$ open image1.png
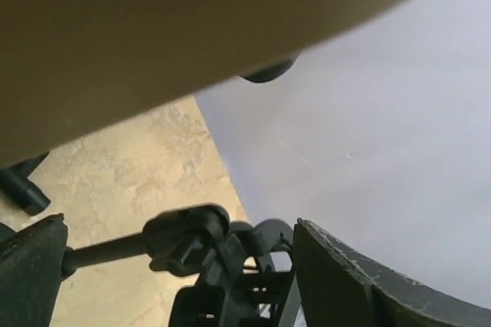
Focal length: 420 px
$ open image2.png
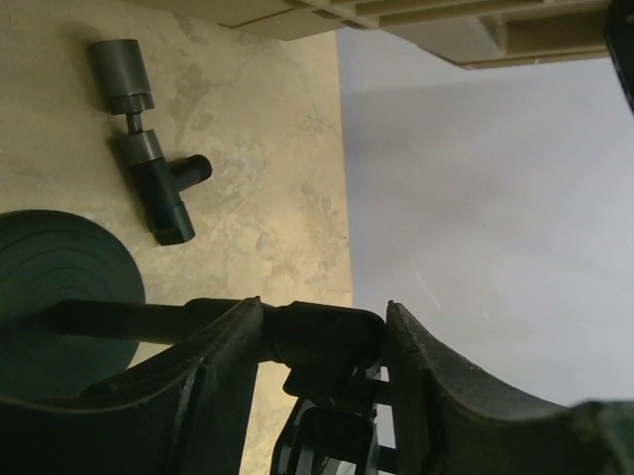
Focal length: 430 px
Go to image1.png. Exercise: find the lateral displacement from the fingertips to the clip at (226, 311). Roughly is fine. 18 millimeters right
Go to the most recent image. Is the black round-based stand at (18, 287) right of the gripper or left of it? left
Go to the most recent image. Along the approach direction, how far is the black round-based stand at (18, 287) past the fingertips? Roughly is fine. 36 millimeters
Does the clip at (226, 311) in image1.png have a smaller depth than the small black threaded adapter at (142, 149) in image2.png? yep
